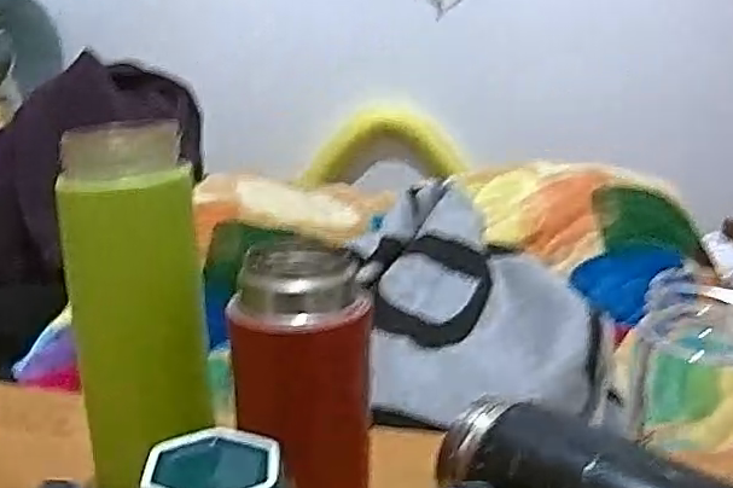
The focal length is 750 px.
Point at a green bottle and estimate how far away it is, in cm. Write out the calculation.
Location: (129, 257)
Edge pixels: (73, 321), (203, 309)
Span in the image = sqrt((203 - 73)^2 + (321 - 309)^2) = 131 px
Real span: about 6.0 cm
Distance from the camera = focal length * real span / span in the image = 750 * 6.0 / 131 = 34.4 cm
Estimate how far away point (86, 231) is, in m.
0.317
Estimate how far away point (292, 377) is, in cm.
30.1
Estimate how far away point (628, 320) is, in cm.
74.1
